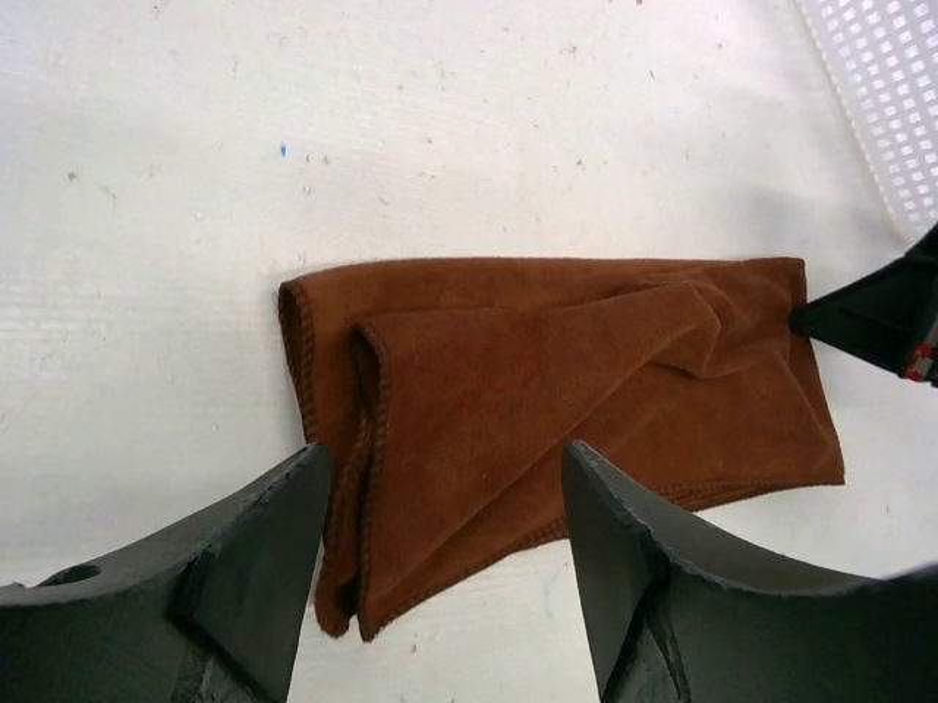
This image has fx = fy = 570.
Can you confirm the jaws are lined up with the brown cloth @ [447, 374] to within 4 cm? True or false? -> False
